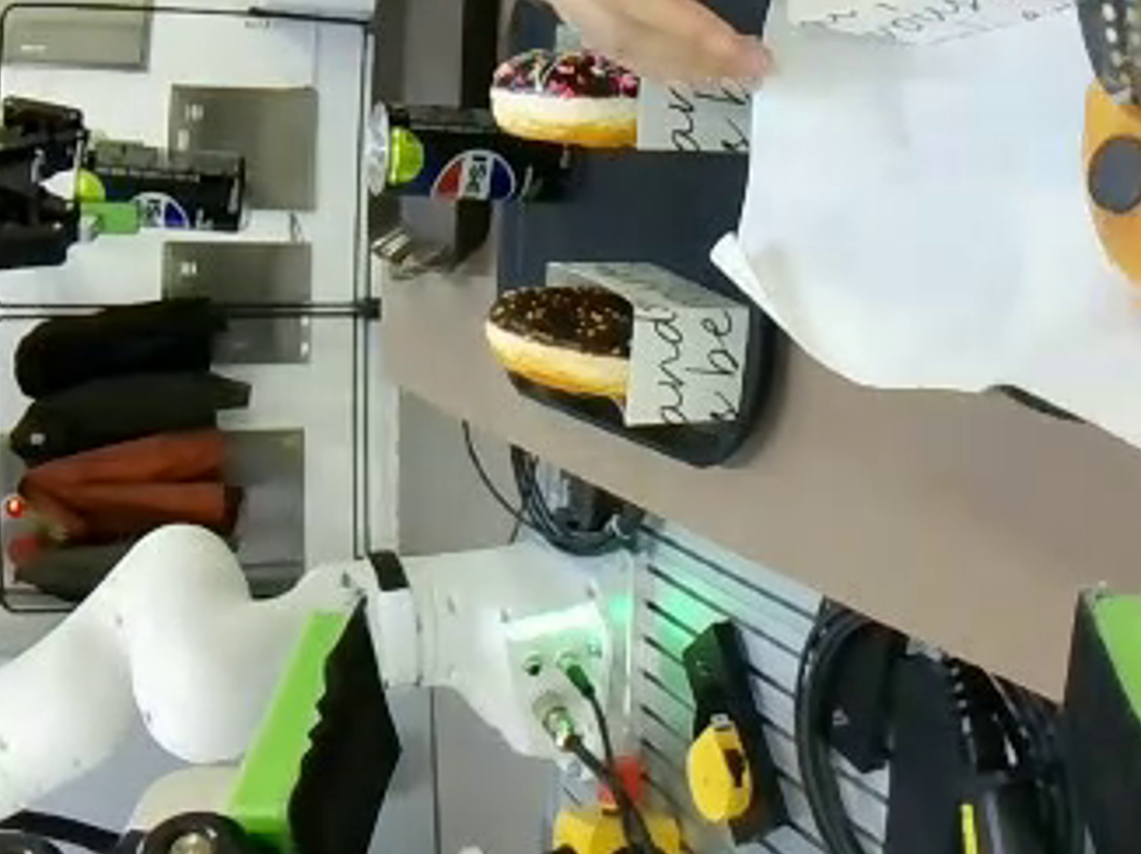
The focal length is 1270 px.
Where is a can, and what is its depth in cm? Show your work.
Pixel: (456, 155)
Edges: (462, 201), (469, 111)
Size in pixels = √((469 − 462)² + (201 − 111)²) = 90 px
True size ≈ 5.3 cm
Distance = focal length × true size ÷ size in pixels = 1270 × 5.3 ÷ 90 = 74.8 cm
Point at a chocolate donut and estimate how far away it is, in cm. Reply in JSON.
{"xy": [558, 334], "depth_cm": 56.9}
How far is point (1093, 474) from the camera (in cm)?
37.2
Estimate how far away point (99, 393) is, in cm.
329.3
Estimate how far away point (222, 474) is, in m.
3.53
